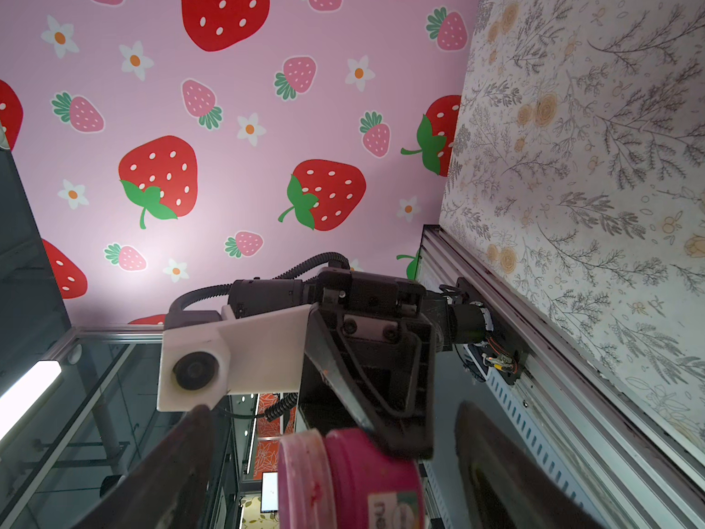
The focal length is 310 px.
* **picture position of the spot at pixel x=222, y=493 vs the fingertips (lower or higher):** Lower.
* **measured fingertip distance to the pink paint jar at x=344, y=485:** 1.5 cm.
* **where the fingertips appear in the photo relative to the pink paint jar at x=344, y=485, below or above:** Above.
